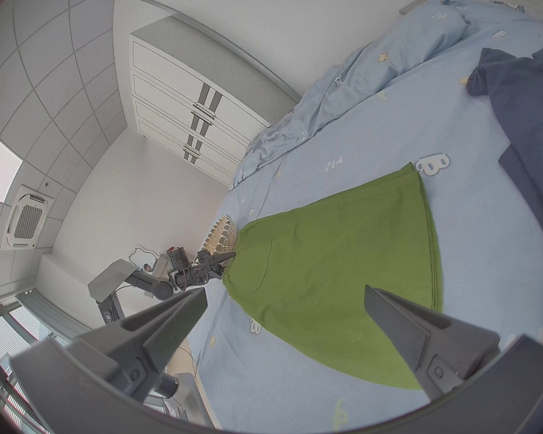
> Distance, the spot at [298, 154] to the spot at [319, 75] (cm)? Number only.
118.7
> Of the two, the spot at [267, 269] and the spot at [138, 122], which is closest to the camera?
spot at [267, 269]
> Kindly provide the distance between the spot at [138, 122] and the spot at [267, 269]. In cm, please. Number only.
269.2
